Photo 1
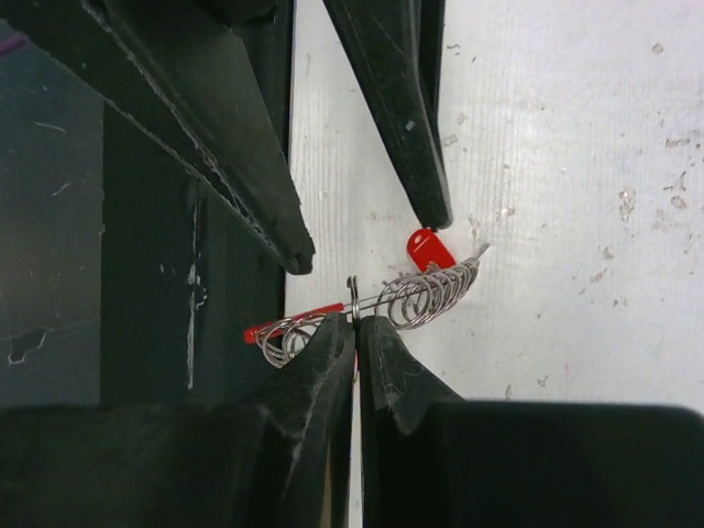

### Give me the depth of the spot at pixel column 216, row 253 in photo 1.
Approximately 34.2 centimeters.

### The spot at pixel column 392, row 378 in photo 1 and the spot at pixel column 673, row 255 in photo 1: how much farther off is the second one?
Approximately 21.5 centimeters.

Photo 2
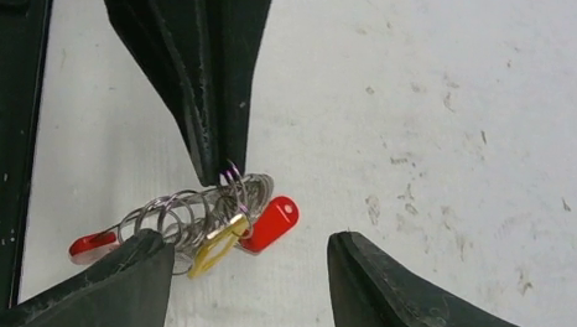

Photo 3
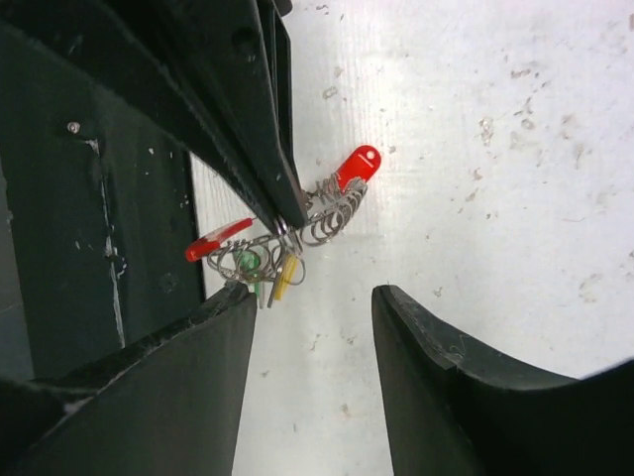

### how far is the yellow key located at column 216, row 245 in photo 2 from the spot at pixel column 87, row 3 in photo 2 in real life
Approximately 24.2 centimeters.

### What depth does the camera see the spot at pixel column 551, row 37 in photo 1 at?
Approximately 30.8 centimeters.

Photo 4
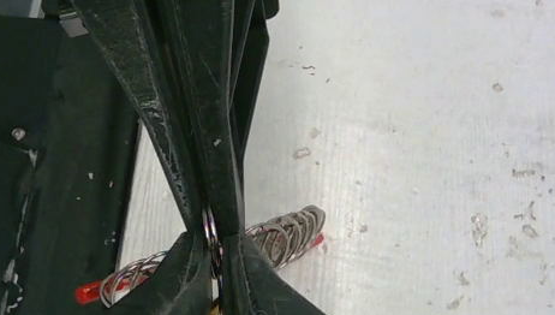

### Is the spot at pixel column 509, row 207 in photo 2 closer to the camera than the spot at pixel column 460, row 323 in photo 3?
No.

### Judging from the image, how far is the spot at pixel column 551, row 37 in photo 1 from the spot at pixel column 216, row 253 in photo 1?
Approximately 27.0 centimeters.

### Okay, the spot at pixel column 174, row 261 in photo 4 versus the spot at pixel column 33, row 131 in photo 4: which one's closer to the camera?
The spot at pixel column 174, row 261 in photo 4.

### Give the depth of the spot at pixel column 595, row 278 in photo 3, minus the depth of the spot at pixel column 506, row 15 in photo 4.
-5.3 centimeters.

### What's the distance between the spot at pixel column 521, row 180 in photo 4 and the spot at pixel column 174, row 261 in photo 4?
Approximately 30.5 centimeters.

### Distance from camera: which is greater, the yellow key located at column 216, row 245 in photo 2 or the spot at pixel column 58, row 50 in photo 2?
The spot at pixel column 58, row 50 in photo 2.

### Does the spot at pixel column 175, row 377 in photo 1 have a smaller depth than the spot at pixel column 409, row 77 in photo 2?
Yes.

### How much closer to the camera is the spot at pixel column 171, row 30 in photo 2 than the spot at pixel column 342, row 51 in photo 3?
16.4 centimeters.

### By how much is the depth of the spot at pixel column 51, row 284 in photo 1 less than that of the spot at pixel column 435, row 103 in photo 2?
9.8 centimeters.

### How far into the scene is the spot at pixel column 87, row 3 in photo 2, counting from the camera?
Approximately 36.4 centimeters.

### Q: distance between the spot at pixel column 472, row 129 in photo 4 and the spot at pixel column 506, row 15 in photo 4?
Approximately 9.3 centimeters.

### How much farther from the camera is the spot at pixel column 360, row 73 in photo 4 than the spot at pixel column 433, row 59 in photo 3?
5.0 centimeters.

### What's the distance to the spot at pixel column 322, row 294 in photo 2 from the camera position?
Approximately 34.4 centimeters.

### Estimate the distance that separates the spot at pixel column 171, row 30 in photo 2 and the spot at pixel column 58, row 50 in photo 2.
Approximately 22.2 centimeters.

